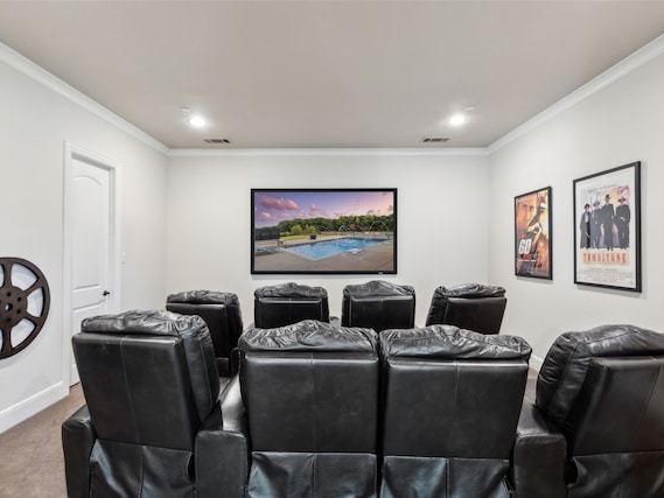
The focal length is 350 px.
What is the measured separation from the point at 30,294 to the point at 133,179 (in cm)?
199

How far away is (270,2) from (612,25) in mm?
2290

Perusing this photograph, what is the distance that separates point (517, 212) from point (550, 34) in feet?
8.11

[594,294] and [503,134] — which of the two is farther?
[503,134]

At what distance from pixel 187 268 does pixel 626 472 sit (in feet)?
17.0

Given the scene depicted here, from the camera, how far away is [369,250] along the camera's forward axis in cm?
540

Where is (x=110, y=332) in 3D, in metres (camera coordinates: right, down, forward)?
(-1.00, 0.38, 1.57)

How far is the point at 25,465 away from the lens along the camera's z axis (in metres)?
2.25

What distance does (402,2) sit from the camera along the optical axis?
7.14ft

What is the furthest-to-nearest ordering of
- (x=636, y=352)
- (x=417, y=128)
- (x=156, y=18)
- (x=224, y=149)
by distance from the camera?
(x=224, y=149), (x=417, y=128), (x=156, y=18), (x=636, y=352)

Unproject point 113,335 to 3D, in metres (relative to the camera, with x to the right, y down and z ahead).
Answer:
(-0.98, 0.39, 1.55)

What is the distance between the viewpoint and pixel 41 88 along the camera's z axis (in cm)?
300

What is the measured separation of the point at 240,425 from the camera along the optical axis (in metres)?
1.64

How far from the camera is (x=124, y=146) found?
4.21m

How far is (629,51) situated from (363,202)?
3.26 metres

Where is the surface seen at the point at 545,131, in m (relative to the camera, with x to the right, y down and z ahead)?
(2.38, -1.31, 4.01)

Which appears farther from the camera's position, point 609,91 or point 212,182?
point 212,182

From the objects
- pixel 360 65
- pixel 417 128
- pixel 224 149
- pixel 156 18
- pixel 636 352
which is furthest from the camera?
pixel 224 149

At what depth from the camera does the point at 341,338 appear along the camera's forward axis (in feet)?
5.06

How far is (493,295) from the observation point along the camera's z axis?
3081 mm

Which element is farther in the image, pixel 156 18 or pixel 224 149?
pixel 224 149

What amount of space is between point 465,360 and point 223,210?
4.60 m

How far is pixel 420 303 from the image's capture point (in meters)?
5.40
